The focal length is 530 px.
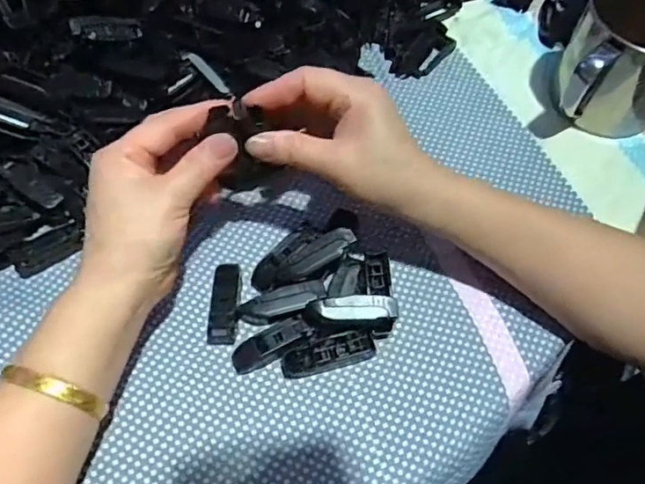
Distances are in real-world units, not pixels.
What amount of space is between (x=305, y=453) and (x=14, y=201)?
9.99 inches

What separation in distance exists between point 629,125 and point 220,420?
38.3 centimetres

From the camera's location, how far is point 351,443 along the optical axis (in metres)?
0.314

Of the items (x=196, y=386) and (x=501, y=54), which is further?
(x=501, y=54)

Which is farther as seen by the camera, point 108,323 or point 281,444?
point 281,444

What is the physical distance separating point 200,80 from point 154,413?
0.242 metres

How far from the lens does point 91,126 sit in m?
0.393

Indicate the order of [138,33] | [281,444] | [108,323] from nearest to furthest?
1. [108,323]
2. [281,444]
3. [138,33]

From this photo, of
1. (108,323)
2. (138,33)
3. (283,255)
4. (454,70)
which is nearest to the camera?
(108,323)

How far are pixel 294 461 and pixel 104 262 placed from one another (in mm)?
153

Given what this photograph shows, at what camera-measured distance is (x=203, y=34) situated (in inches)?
15.80

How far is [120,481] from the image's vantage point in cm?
30.8

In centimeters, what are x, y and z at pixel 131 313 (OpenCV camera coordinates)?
(-9.9, 3.7, 28.6)

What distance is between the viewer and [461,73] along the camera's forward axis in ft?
1.500

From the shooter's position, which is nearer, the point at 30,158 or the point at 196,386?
the point at 196,386

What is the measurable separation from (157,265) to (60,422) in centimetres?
9.0

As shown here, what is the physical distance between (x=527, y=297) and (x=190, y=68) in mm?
296

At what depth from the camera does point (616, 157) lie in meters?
0.409

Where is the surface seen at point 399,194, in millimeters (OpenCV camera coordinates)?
(45, -27, 309)

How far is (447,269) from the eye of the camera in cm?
36.7

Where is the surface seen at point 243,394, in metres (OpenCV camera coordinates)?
(-0.048, 0.093, 0.329)

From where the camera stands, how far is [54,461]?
0.274 m

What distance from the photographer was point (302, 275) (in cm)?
34.7
